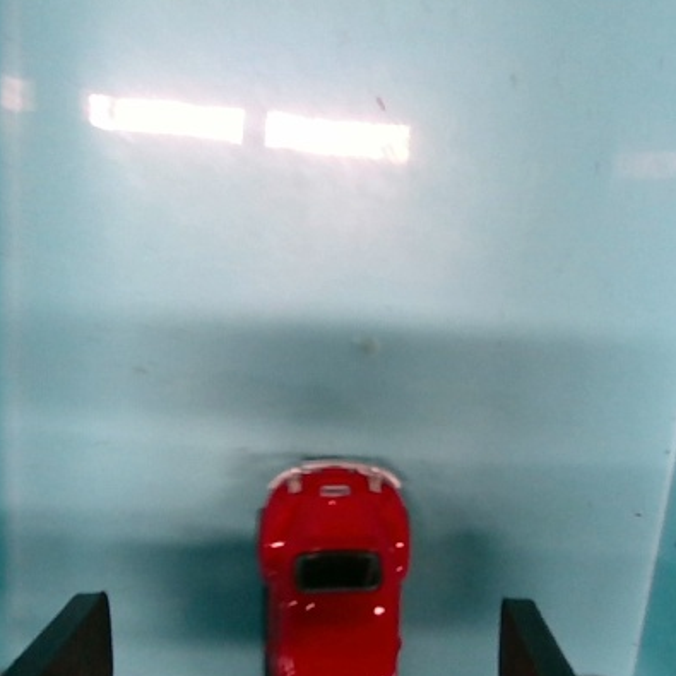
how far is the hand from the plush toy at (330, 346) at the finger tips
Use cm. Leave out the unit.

plush toy not visible

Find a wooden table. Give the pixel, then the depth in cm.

no wooden table visible

